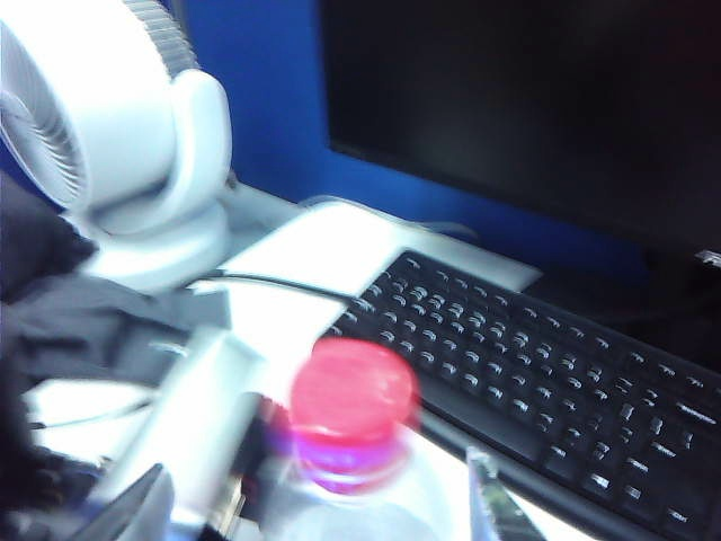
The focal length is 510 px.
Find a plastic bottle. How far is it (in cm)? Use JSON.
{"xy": [352, 479], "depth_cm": 13.8}
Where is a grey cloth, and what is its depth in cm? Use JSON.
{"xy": [81, 326], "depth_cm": 40.2}
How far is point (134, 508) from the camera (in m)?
0.083
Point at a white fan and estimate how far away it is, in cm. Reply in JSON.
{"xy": [116, 124], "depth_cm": 44.4}
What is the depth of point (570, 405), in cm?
35.6
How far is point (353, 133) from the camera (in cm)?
42.3
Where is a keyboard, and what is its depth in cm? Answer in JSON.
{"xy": [597, 422], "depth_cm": 34.6}
